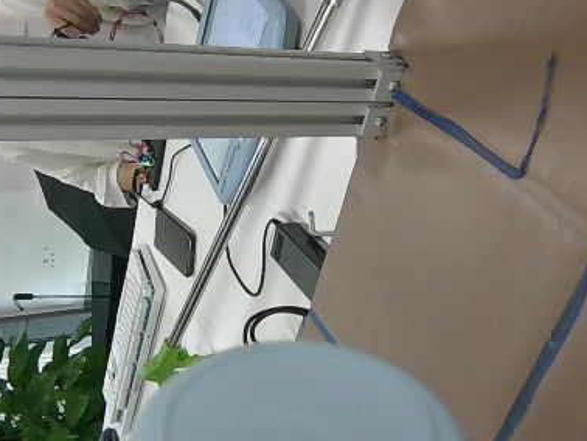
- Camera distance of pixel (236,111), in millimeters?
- Pixel (236,111) sits about 513mm away.
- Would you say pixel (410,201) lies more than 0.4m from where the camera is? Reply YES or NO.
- YES
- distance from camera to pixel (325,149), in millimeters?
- Roughly 807mm from the viewpoint.
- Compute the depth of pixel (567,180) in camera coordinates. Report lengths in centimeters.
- 45.8cm or so.
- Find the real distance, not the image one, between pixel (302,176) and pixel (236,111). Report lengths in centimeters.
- Somewhere around 34.2cm.
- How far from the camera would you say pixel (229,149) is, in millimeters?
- I'd say 959mm.
